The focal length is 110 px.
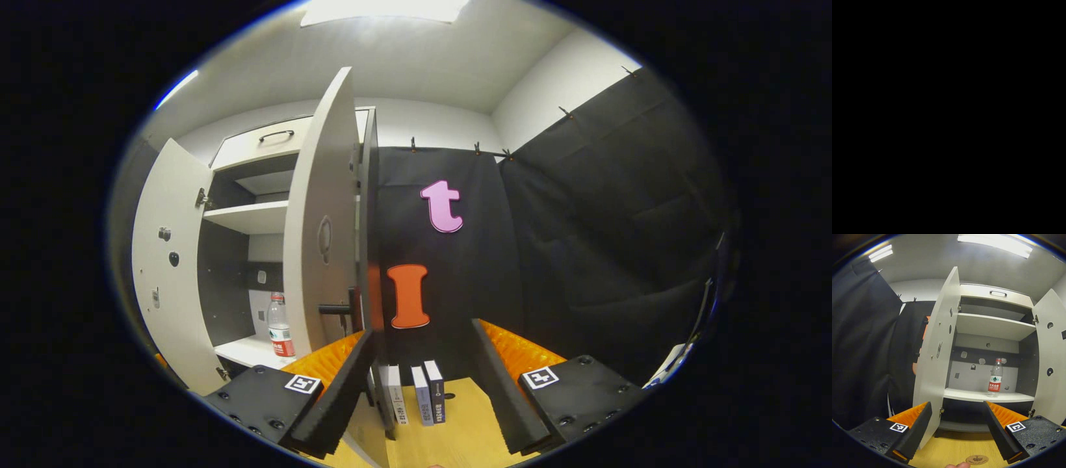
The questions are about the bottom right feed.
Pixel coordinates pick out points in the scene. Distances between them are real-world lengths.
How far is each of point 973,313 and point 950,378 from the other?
1.853 feet

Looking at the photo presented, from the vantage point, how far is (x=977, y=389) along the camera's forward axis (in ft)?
2.123

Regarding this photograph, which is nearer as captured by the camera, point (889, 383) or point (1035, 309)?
point (1035, 309)

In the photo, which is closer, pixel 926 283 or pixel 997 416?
pixel 997 416

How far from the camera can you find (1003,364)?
0.650 metres

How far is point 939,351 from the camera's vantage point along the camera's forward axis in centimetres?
28.5

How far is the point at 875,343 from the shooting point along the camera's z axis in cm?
71.5

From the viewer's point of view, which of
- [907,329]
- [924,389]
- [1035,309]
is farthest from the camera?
[907,329]

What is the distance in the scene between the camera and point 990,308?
60.8cm

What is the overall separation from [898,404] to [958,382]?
634 millimetres

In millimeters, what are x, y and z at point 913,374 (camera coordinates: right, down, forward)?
(-338, 249, 920)

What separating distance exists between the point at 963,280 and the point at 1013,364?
193.7 centimetres

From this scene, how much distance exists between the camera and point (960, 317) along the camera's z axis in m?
0.543

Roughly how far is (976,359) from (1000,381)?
0.278 meters

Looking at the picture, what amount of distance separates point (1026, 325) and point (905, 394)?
112.9cm

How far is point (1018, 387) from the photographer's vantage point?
0.551 meters

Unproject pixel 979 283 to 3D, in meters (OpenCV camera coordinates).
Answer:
(0.547, -1.510, 1.551)

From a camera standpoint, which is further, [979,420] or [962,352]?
[962,352]

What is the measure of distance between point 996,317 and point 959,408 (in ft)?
2.248

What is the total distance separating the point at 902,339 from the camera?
3.224 feet

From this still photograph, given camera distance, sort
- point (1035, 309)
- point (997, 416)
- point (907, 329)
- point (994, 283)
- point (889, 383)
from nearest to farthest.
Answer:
1. point (997, 416)
2. point (1035, 309)
3. point (889, 383)
4. point (907, 329)
5. point (994, 283)

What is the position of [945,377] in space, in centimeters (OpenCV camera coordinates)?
(-1.6, 12.1, 40.0)

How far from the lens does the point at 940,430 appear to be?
368 mm
